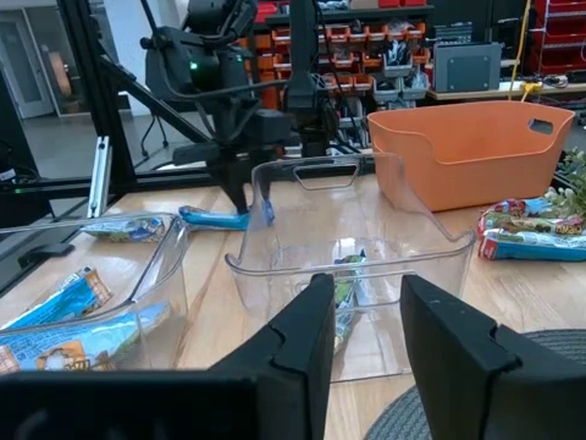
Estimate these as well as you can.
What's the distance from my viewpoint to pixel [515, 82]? approx. 203.2 cm
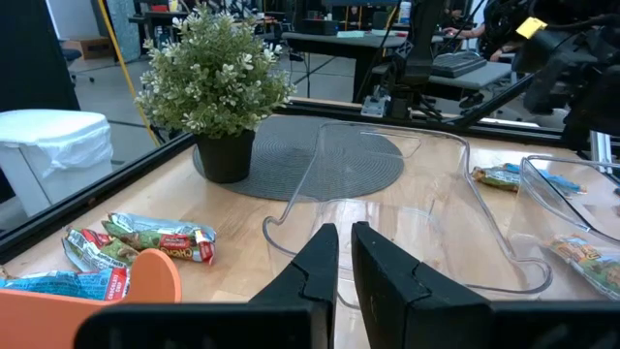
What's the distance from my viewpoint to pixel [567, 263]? approx. 34.0 cm
